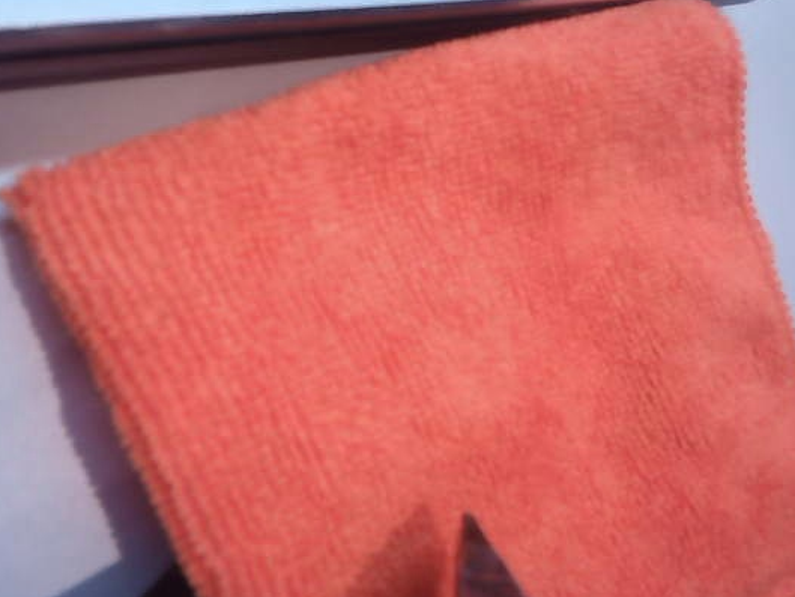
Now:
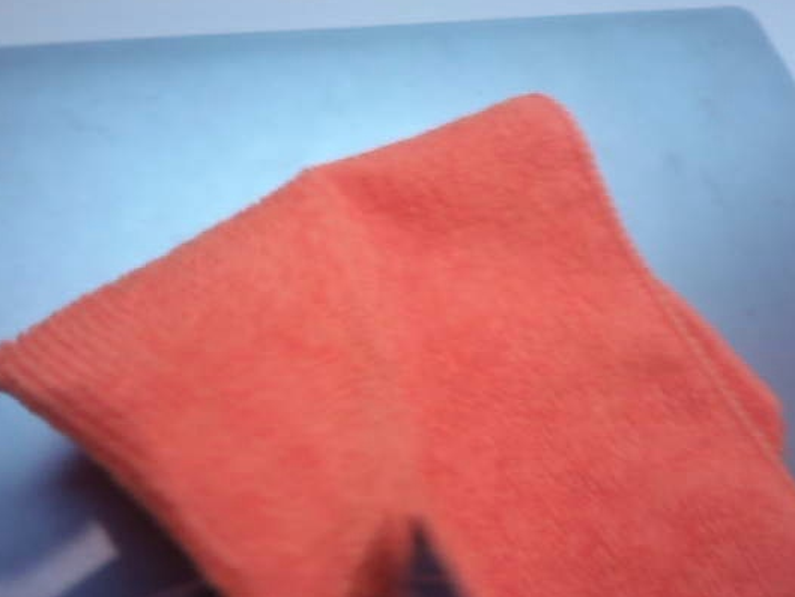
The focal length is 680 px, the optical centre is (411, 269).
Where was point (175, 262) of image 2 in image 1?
moved
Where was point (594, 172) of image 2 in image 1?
moved
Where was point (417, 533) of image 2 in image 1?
moved
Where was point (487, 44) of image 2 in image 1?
out of view
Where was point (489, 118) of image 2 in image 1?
moved
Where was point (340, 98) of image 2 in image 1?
out of view
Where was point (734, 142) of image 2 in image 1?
out of view
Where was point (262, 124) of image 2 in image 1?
out of view
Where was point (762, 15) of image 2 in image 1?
out of view
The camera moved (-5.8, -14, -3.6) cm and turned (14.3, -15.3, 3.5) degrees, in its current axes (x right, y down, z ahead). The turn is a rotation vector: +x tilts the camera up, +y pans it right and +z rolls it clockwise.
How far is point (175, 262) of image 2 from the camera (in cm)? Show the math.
Match in image 1: it moved, so can't triangulate
Depth: about 14.5 cm
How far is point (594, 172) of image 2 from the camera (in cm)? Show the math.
Match in image 1: it moved, so can't triangulate
Depth: about 19.5 cm
